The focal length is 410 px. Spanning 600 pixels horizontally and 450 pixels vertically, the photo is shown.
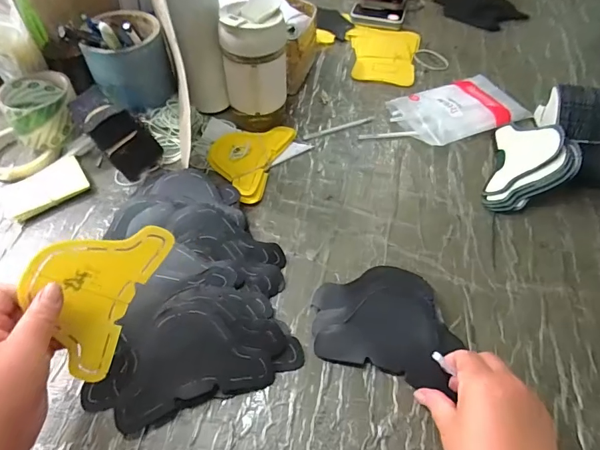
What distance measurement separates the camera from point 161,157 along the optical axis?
53.5cm

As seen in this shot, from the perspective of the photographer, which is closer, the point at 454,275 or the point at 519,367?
the point at 519,367

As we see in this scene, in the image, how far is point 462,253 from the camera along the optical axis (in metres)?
0.46

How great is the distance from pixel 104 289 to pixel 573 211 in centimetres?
51.6

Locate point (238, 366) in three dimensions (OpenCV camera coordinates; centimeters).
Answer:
(-5.5, 12.7, 36.8)

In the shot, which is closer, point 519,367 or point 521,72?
point 519,367

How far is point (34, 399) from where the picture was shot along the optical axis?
0.909 ft

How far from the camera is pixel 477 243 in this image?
47.0cm

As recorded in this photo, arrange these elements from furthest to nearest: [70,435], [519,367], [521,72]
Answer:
[521,72] → [519,367] → [70,435]

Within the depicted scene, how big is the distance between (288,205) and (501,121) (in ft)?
1.07

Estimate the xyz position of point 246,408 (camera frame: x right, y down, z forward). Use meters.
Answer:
(-0.047, 0.162, 0.362)

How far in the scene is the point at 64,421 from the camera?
35.4cm

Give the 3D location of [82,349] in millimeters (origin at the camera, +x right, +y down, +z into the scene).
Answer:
(-178, 102, 334)

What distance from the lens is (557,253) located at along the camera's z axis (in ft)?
1.51

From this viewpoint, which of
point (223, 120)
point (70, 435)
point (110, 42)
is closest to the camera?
point (70, 435)

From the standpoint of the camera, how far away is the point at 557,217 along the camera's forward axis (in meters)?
0.48

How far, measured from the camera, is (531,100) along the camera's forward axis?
62.7 centimetres

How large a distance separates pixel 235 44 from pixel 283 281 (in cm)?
27.7

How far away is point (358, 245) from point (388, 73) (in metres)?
0.34

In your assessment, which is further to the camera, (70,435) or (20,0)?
(20,0)

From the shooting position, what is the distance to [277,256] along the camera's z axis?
451 millimetres

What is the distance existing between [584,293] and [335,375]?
27.8 cm

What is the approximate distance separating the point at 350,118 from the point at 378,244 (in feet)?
0.73
